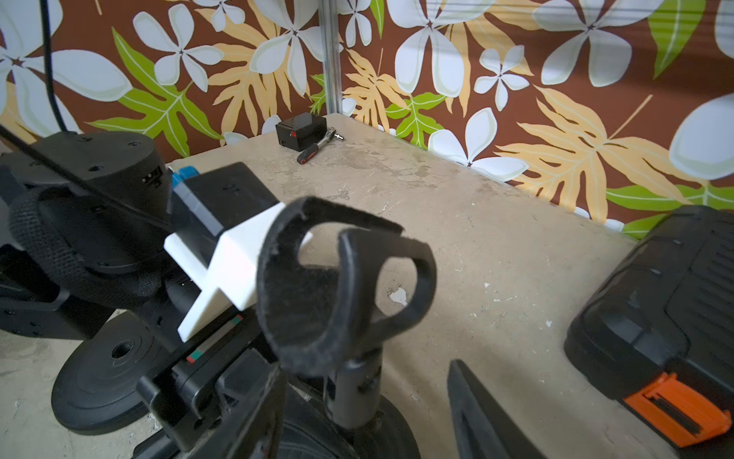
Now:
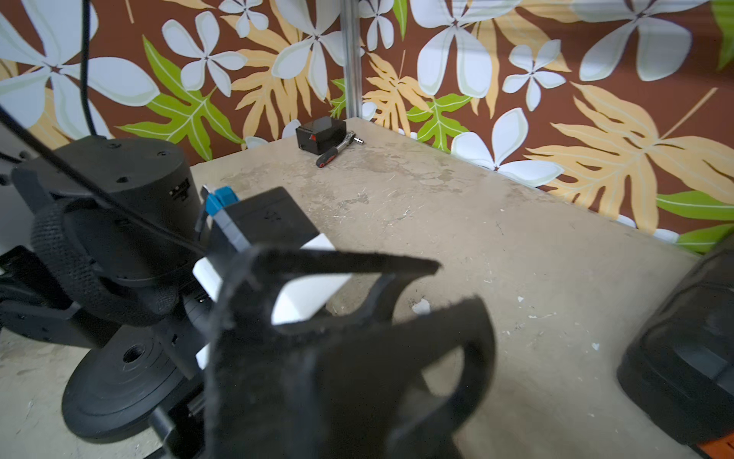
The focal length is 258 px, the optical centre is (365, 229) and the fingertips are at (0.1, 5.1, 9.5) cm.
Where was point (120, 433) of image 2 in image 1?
[114, 424]
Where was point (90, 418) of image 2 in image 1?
[82, 411]
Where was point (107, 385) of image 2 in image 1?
[97, 380]
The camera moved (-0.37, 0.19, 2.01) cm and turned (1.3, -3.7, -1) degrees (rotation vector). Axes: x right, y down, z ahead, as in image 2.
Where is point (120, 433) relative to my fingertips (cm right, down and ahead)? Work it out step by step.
Same point in image 1: (114, 424)
Lens distortion: small
With the camera's turn undone = (114, 424) rotated by (-1.3, 3.7, 1) degrees = (138, 417)
Disparity in x = 138 - 120 = 18 px
Pixels from centre = 138 - 365 = -227 px
Depth = (focal length * move right - pixels from centre * move ahead) / disparity = (258 * (-0.37) - (-227) * 2.01) / 18 = (-95.46 - (-456.27)) / 18 = 360.81 / 18 = 20.0 cm
Right of the camera ~ -19.0 cm
Down from the camera ~ 14.8 cm
Offset = (right, down, depth) - fingertips = (-19.0, 14.8, 20.0) - (0.1, 5.1, 9.5) = (-19.1, 9.7, 10.5) cm
Would the fingertips close on that exact spot? no
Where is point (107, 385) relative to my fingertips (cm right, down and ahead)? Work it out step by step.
Same point in image 1: (97, 380)
Lens distortion: small
With the camera's turn undone = (97, 380) rotated by (-1.3, 3.7, 1) degrees = (124, 374)
Disparity in x = 124 - 107 = 17 px
Pixels from centre = 124 - 365 = -241 px
Depth = (focal length * move right - pixels from centre * move ahead) / disparity = (258 * (-0.37) - (-241) * 2.01) / 17 = (-95.46 - (-484.41)) / 17 = 388.95 / 17 = 22.9 cm
Right of the camera ~ -23.0 cm
Down from the camera ~ 13.0 cm
Offset = (right, down, depth) - fingertips = (-23.0, 13.0, 22.9) - (0.1, 5.1, 9.5) = (-23.1, 7.9, 13.4) cm
Would the fingertips close on that exact spot? no
